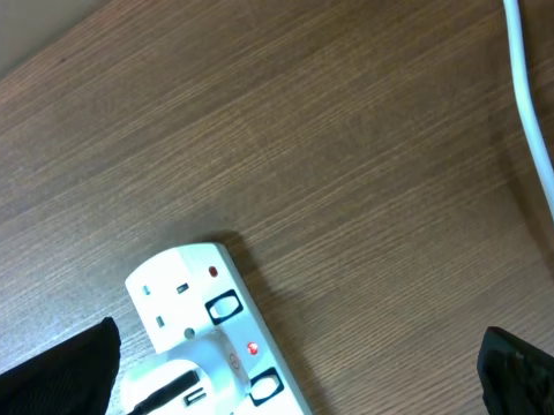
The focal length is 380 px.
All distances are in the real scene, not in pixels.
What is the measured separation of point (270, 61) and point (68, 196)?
183 mm

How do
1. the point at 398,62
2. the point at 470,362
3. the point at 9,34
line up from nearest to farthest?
the point at 470,362 < the point at 398,62 < the point at 9,34

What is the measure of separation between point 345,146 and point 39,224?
23.8cm

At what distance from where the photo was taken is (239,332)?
0.233 m

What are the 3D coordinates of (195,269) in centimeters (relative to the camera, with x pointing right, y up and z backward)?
(-5.1, -3.9, -24.2)

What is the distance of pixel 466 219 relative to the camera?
228 mm

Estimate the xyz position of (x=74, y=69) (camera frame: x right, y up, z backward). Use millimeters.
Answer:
(-159, 109, -303)

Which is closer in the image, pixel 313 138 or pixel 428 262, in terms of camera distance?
pixel 428 262

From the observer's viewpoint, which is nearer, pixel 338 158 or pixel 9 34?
pixel 338 158

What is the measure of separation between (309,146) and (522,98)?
13.8cm

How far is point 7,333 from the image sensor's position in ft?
0.961

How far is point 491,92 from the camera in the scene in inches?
9.15

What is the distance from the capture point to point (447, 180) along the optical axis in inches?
9.18

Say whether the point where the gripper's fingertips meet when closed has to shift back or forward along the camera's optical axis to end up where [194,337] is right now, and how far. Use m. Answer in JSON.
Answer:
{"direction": "forward", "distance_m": 0.139}

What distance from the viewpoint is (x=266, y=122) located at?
0.264m

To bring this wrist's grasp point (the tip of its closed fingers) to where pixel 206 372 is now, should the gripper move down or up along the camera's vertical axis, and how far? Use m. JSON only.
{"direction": "down", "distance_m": 0.053}

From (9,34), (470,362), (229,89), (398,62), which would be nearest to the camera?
(470,362)

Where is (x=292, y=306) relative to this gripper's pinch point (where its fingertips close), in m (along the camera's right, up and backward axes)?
(0.005, -0.031, -0.153)

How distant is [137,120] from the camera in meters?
0.286

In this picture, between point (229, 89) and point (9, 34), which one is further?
point (9, 34)

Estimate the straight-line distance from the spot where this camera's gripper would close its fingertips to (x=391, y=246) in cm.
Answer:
15.8

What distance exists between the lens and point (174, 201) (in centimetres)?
27.3

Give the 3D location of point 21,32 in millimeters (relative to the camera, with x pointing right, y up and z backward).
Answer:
(-196, 135, -297)

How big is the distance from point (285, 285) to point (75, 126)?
0.204 m

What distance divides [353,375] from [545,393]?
182mm

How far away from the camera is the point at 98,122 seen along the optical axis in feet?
0.963

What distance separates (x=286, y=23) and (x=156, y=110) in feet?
0.376
